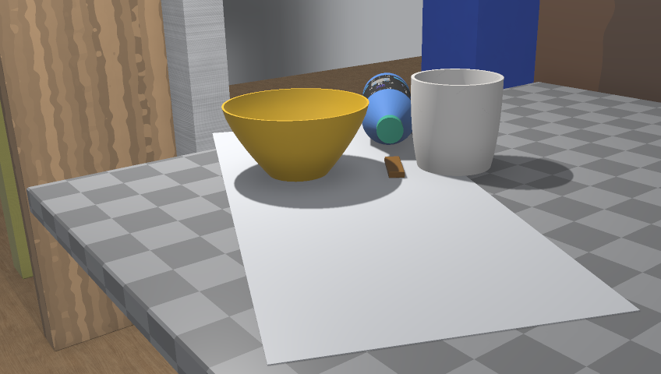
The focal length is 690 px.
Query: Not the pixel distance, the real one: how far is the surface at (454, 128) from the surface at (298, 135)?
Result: about 16.0 cm
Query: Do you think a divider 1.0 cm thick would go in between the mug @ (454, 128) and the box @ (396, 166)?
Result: yep
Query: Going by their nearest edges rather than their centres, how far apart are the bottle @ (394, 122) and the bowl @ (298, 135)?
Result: about 3.3 cm
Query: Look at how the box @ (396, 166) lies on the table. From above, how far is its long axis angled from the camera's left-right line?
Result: about 90°
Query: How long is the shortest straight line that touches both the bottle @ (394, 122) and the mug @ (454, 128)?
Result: about 1.4 cm
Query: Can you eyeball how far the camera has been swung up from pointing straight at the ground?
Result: about 70°
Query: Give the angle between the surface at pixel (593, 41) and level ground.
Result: about 90°
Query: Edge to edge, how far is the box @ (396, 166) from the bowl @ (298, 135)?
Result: about 4.7 cm
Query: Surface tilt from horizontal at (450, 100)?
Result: about 89°
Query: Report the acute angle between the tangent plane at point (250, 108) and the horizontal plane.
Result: about 66°
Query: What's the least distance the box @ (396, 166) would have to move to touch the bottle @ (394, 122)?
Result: about 1.8 cm
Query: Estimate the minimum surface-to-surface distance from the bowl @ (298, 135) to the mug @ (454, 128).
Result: about 4.6 cm
